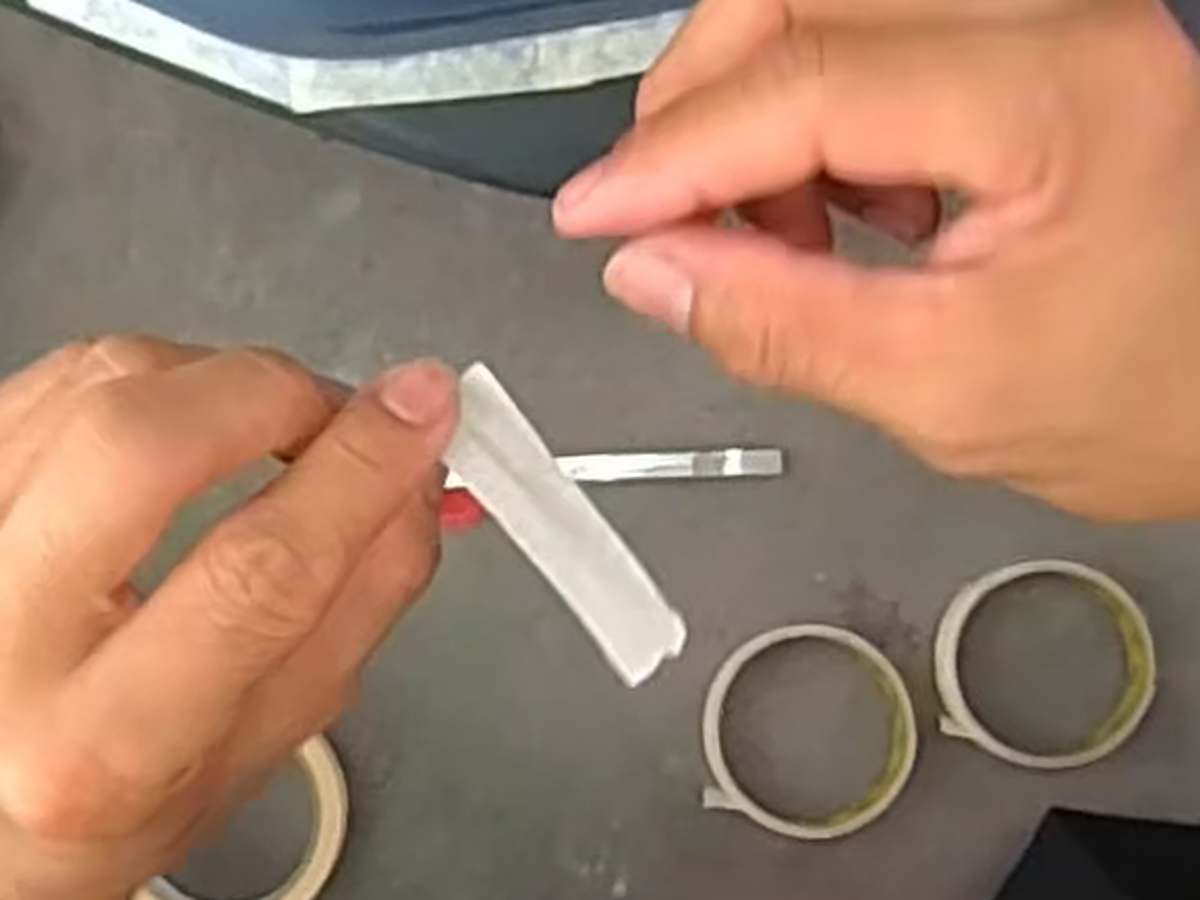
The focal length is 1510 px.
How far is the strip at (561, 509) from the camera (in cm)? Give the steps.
Edges: (460, 377), (679, 655)
Actual size ~ 6.0 cm
Apparent size = sqrt((679 - 460)**2 + (655 - 377)**2) = 354 px
Distance from the camera = focal length * actual size / apparent size = 1510 * 6.0 / 354 = 25.6 cm
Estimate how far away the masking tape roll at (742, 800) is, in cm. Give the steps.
Edges: (701, 732), (918, 732)
Actual size ~ 8.9 cm
Apparent size = 918 - 701 = 217 px
Distance from the camera = focal length * actual size / apparent size = 1510 * 8.9 / 217 = 61.9 cm
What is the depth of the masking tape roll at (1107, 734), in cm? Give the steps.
Edges: (933, 665), (1158, 665)
Actual size ~ 9.4 cm
Apparent size = 1158 - 933 = 225 px
Distance from the camera = focal length * actual size / apparent size = 1510 * 9.4 / 225 = 63.1 cm
